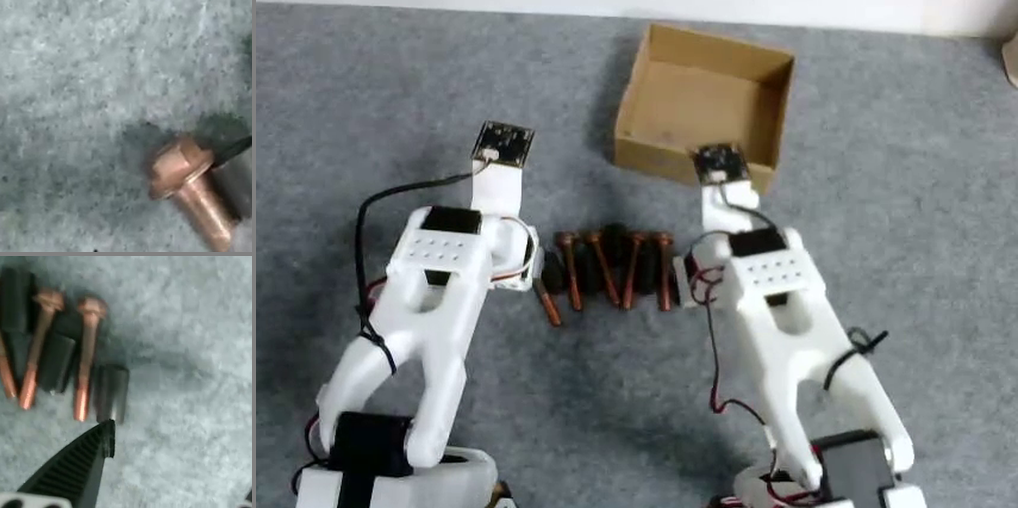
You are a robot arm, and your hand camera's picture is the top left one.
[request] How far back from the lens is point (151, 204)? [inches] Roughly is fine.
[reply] approximately 6 inches
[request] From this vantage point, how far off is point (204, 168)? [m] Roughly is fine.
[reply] approximately 0.13 meters
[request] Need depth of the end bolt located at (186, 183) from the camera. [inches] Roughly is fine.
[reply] approximately 5 inches
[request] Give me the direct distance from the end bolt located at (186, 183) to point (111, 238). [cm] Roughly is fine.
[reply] approximately 3 centimeters
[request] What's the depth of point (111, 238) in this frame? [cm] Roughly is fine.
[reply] approximately 15 centimeters
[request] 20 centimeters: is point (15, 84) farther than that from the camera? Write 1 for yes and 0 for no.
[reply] 0
